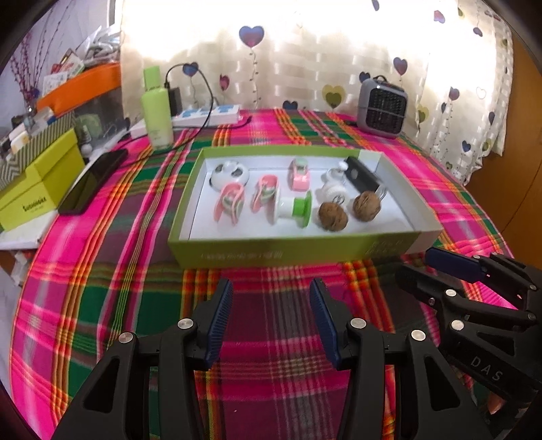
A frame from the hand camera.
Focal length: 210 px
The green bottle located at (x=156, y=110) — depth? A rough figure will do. About 0.26 metres
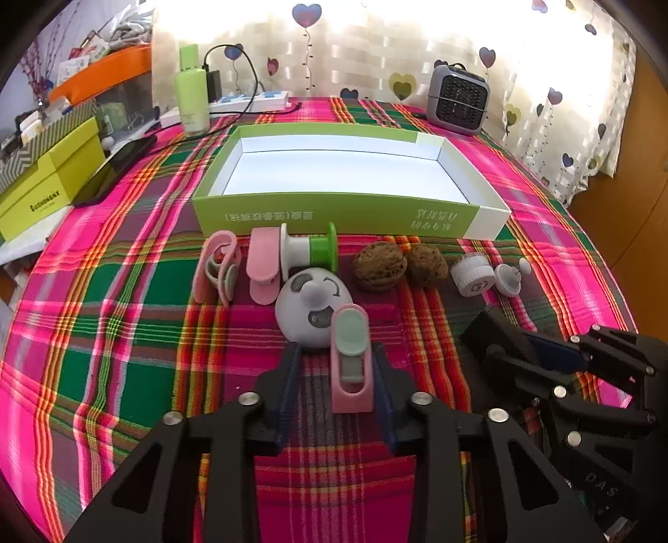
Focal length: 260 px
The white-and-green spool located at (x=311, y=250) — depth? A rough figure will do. About 0.14 metres
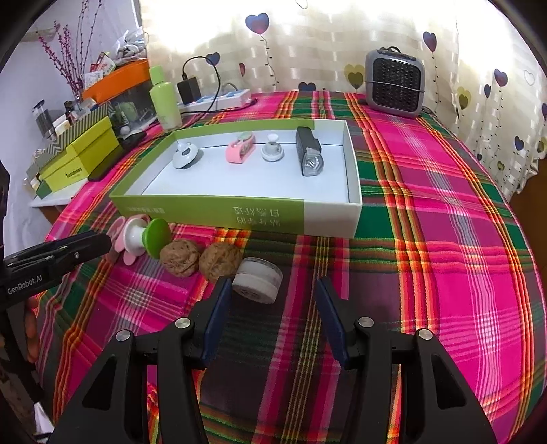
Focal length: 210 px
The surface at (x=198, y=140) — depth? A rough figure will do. About 0.27 metres
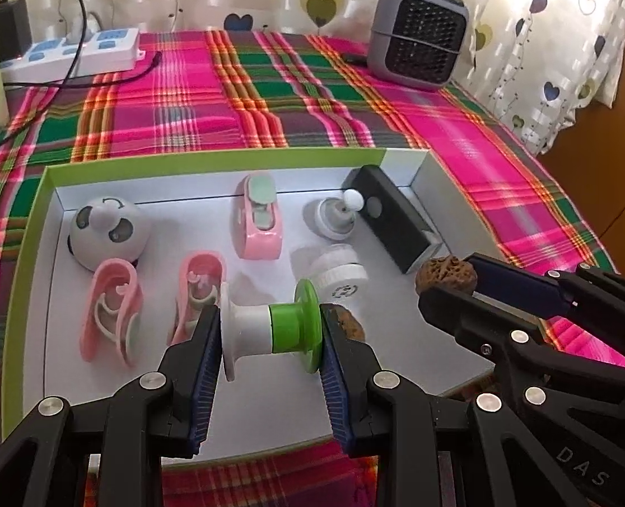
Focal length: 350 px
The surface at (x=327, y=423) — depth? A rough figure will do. About 0.14 metres
